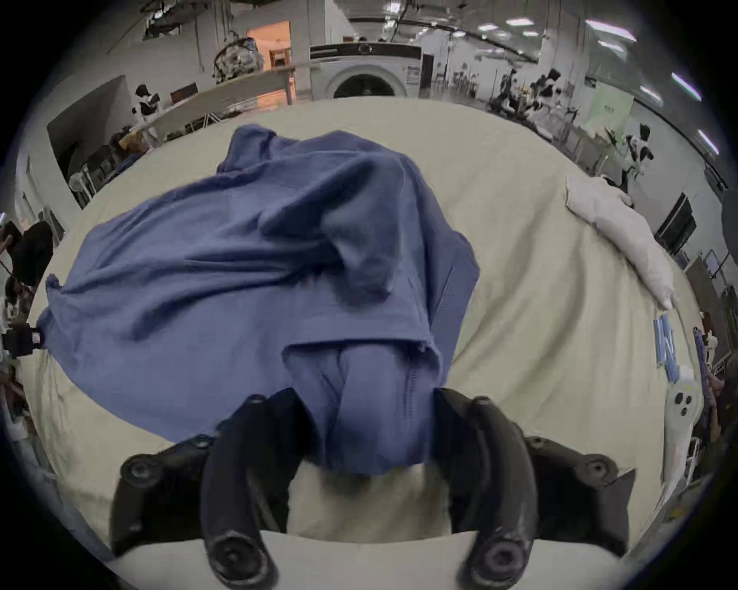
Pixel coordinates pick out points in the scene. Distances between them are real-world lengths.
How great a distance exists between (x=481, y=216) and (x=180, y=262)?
0.793 ft

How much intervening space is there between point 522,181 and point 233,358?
0.348m

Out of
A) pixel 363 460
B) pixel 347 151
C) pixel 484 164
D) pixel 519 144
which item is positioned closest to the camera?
pixel 363 460

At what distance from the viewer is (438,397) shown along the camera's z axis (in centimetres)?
8.1

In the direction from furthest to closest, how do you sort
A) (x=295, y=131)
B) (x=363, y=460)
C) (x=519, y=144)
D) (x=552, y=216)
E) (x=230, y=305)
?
(x=519, y=144), (x=295, y=131), (x=552, y=216), (x=230, y=305), (x=363, y=460)

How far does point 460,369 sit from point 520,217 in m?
0.167

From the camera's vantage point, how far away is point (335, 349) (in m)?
0.092

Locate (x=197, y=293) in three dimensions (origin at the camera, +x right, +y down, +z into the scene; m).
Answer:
(-0.110, -0.001, 0.113)

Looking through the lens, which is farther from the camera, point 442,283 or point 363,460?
point 442,283

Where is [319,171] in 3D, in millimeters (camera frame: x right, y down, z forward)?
(-38, -96, 151)

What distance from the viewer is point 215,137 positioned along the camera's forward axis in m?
0.361

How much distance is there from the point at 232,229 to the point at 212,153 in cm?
33.4

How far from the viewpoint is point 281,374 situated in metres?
0.094

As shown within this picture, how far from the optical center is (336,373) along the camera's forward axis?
0.088 meters

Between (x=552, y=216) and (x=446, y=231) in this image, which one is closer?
(x=446, y=231)

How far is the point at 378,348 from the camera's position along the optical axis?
88mm

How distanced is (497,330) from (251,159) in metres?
0.268

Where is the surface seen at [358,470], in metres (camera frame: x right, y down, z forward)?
(-0.004, 0.070, 0.069)

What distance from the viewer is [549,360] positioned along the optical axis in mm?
100

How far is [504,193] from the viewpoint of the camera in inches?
7.64

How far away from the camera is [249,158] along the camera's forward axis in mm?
183

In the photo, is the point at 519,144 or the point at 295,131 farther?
the point at 519,144

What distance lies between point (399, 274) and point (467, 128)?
0.443 m
